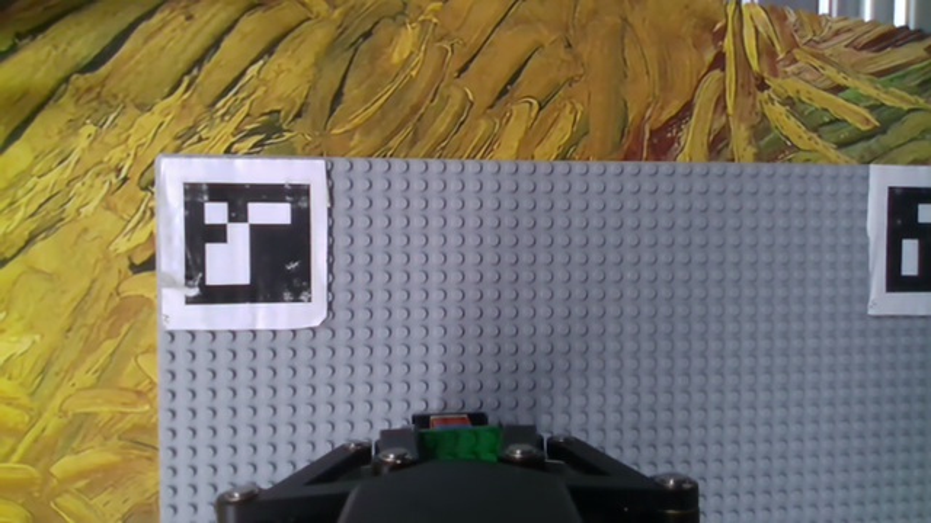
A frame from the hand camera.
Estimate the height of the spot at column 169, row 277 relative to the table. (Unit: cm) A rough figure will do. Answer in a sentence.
The spot at column 169, row 277 is 0 cm above the table.
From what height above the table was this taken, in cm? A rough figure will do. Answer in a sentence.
The camera is 28 cm above the table.
